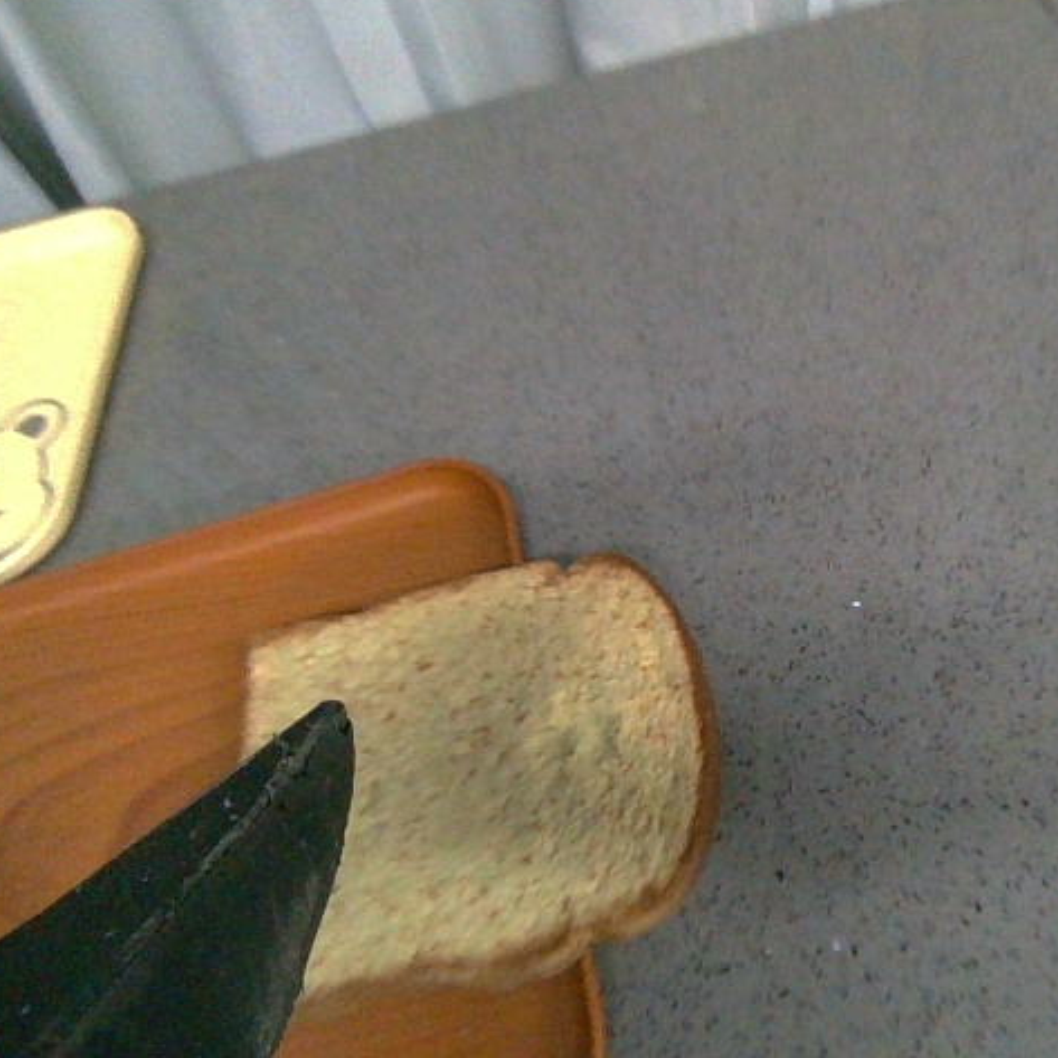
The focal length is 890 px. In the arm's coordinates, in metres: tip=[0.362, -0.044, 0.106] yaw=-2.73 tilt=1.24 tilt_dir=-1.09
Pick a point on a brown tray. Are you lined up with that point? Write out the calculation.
Brown tray: pixel (90, 683)
Spot straight below the gripper: (799, 1040)
Error right in the picture ≈ -0.237 m
Error up in the picture ≈ 0.113 m
Picture right, in the arm's axes = (cos(yaw), sin(yaw)) = (cos(-2.73), sin(-2.73)) = (-0.916, -0.400)
Picture up, in the arm's axes = (-sin(yaw), cos(yaw)) = (0.400, -0.916)
Move = error right × picture right + error up × picture up = -0.237 × (-0.916, -0.400) + 0.113 × (0.400, -0.916) = (0.262, -0.009) m
Goal = tip + move = (0.362, -0.044) + (0.262, -0.009) = (0.624, -0.053) m
Length of the move = √(0.262² + (-0.009)²) = 0.262 m
Lined up (within 0.02 m)? 0.262 ≥ 0.02, so no
